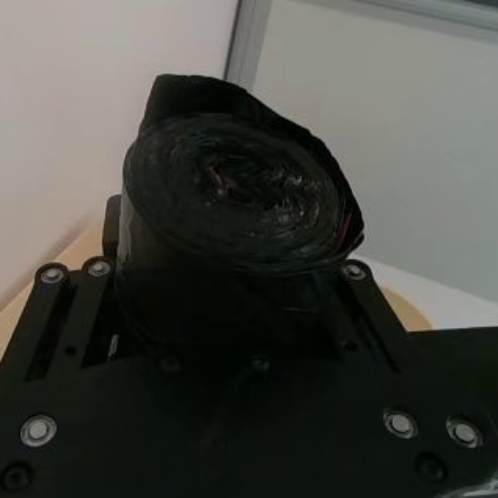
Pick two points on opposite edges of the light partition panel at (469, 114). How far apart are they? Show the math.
Actual size ≈ 33.7 cm
Opposite edges: (436, 280), (491, 9)
Size in pixels = sqrt((491 - 436)^2 + (280 - 9)^2) = 277 px
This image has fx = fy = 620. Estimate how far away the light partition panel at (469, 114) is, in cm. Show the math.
Distance = focal length * actual size / size in pixels = 620 * 33.7 / 277 = 75.4 cm
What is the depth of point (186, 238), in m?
0.124
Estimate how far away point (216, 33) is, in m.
0.668
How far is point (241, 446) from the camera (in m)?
0.109
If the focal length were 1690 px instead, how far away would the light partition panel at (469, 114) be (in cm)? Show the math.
Distance = focal length * actual size / size in pixels = 1690 * 33.7 / 277 = 205.6 cm
